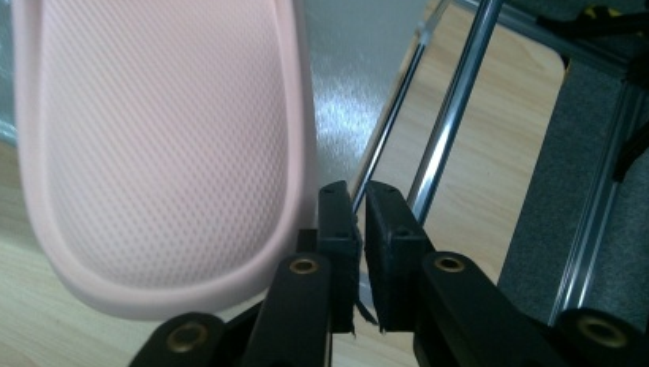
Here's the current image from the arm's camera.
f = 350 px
**Question:** Ranking the spot at pixel (247, 261) and the spot at pixel (84, 318) by distance from the camera, which comes out farther?
**Answer:** The spot at pixel (84, 318) is deeper.

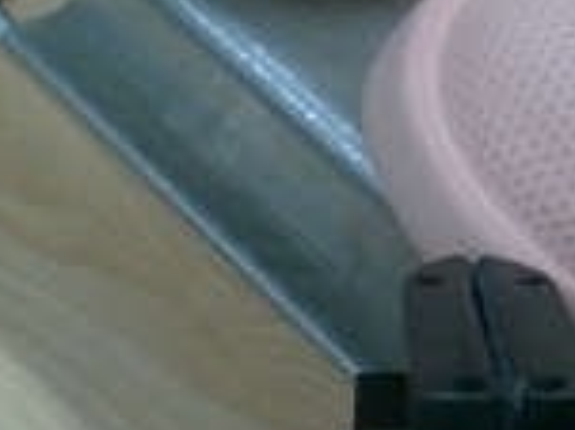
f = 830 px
**Question:** Ranking the spot at pixel (28, 24) and the spot at pixel (237, 401) by distance from the camera, which comes out farther?
**Answer:** The spot at pixel (28, 24) is deeper.

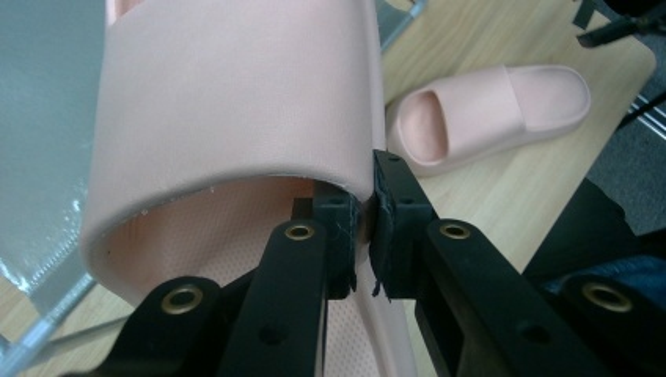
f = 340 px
**Question:** Ranking the spot at pixel (621, 134) and the spot at pixel (429, 156) by distance from the camera, which comes out farther?
**Answer:** The spot at pixel (621, 134) is deeper.

